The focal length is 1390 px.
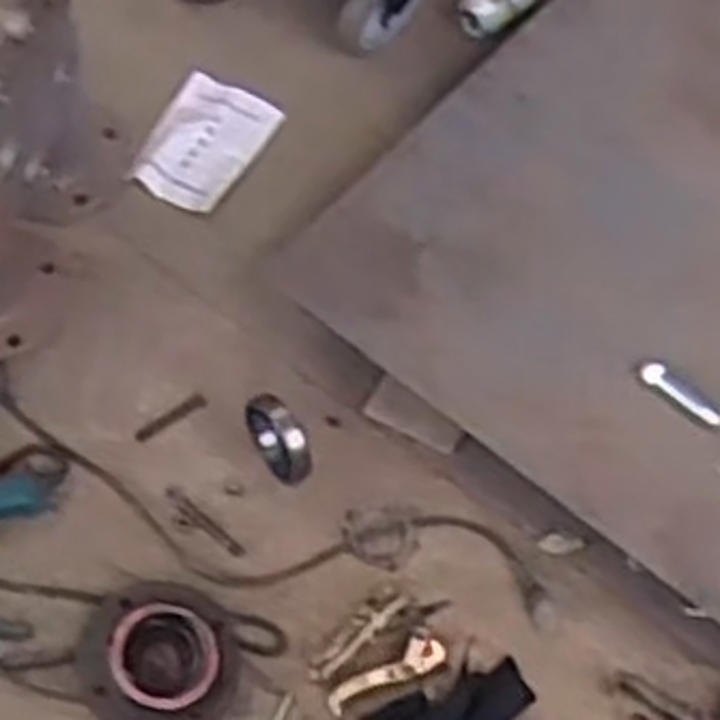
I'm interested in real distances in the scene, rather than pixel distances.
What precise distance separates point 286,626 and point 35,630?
0.242 metres

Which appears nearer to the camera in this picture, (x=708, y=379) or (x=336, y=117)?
(x=708, y=379)

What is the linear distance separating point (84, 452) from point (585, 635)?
52.9 centimetres

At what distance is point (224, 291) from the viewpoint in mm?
1552

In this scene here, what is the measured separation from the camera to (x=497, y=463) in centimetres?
140.3

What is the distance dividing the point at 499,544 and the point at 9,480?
0.497 meters

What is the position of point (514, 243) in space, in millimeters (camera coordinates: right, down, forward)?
(164, -126, 1527)

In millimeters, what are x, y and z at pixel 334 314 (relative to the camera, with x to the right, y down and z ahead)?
(-27, -47, 1429)

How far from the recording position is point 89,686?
128.6cm

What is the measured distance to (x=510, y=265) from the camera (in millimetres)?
1514

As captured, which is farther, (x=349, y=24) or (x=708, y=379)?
(x=349, y=24)

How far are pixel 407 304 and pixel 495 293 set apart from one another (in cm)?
10.2

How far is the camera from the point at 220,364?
1.498 metres

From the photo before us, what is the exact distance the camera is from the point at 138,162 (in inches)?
61.93

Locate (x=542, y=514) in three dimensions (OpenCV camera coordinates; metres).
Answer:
(0.179, 0.154, 1.422)

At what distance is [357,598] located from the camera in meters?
1.367

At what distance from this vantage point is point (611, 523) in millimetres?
1365

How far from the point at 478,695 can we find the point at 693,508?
0.269 m

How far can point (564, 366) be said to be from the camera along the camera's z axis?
1439 millimetres

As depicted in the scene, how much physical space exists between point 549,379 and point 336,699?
15.02 inches

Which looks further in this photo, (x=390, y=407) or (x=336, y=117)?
(x=336, y=117)
